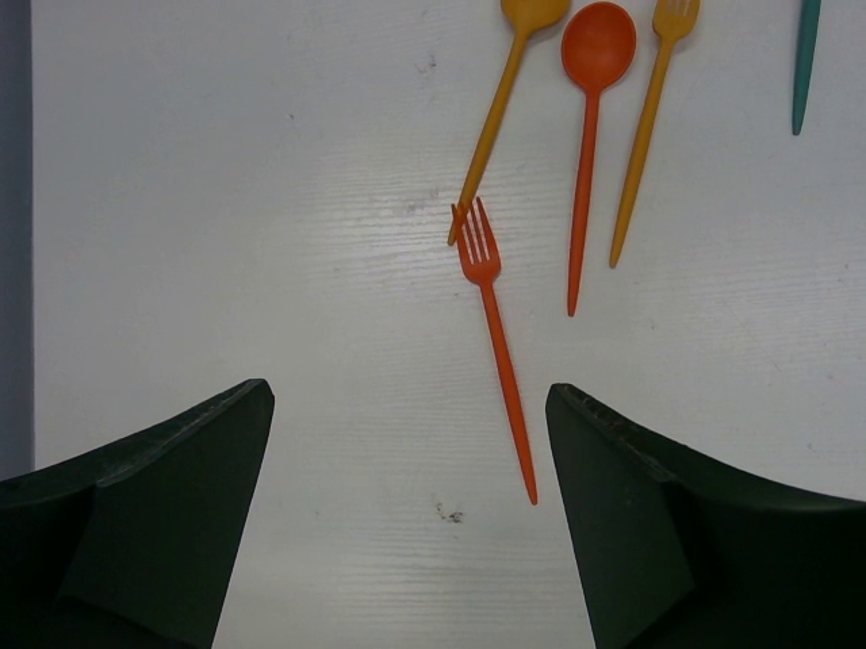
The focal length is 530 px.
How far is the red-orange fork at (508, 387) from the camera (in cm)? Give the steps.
Physical span ≈ 17.2 cm
Edge pixels: (469, 212), (534, 503)
Span in pixels = √((534 - 469)² + (503 - 212)²) = 298 px
Distance from the camera = focal length · physical span / span in pixels = 530 · 17.2 / 298 = 30.6 cm
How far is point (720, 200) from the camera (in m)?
0.292
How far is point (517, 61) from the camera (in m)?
0.309
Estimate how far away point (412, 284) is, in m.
0.317
